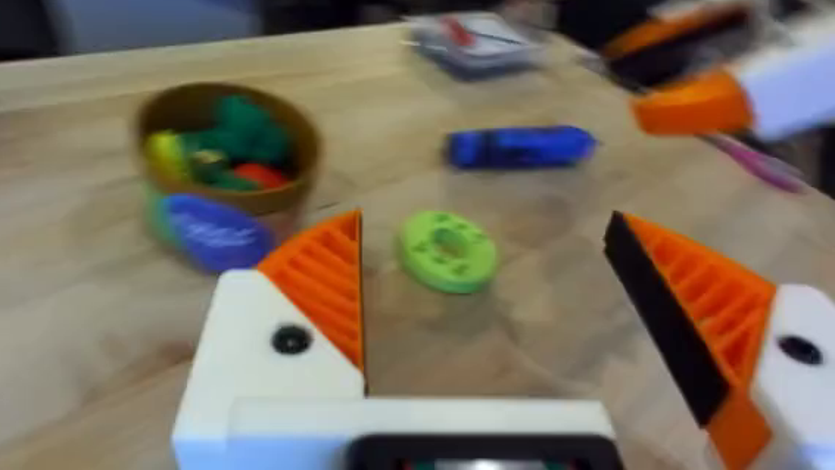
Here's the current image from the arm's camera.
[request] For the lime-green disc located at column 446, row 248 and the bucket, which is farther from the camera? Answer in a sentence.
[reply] Of the two, the lime-green disc located at column 446, row 248 and the bucket, the farther is the lime-green disc.
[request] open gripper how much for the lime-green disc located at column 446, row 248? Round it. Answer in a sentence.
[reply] The width of the lime-green disc located at column 446, row 248 is 9 cm.
